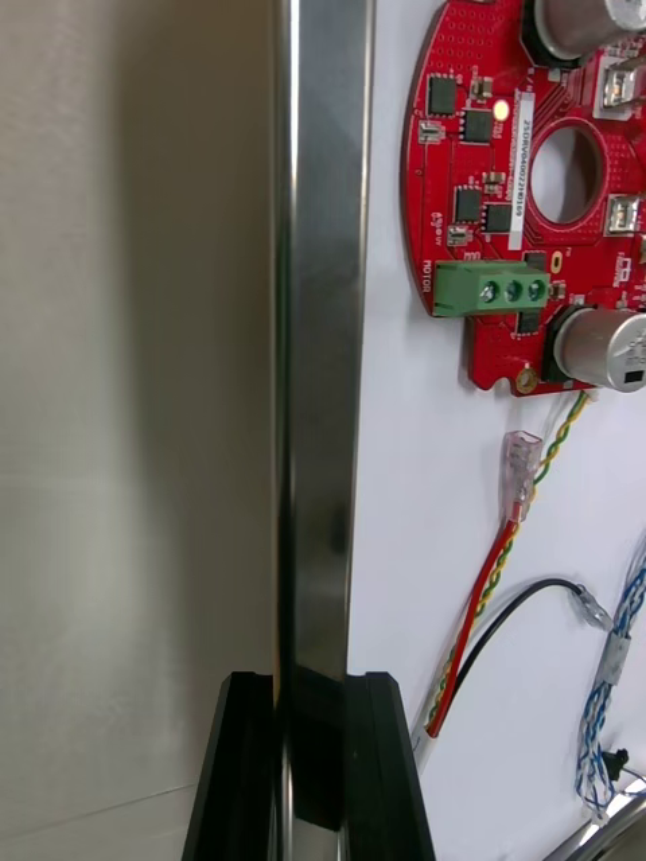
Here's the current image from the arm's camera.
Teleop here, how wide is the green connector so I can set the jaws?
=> approximately 13 mm
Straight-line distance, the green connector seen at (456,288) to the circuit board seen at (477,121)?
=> approximately 39 mm
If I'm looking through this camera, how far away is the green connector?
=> approximately 130 mm
